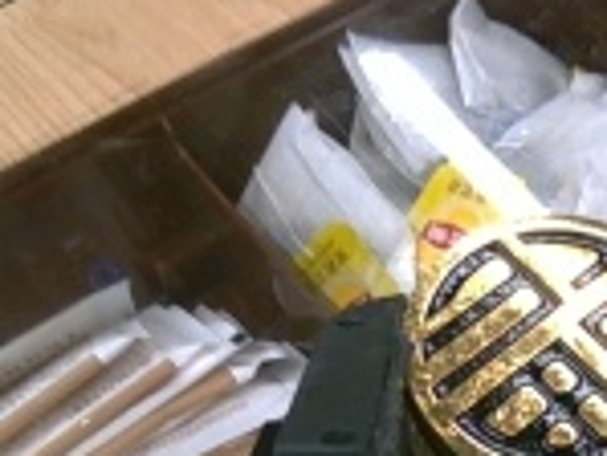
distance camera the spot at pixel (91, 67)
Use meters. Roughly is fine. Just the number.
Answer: 0.32
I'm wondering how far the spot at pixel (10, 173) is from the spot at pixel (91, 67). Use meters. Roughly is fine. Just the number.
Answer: 0.12
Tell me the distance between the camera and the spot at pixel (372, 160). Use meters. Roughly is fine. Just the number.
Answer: 0.22
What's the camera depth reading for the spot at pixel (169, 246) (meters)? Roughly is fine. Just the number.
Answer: 0.23
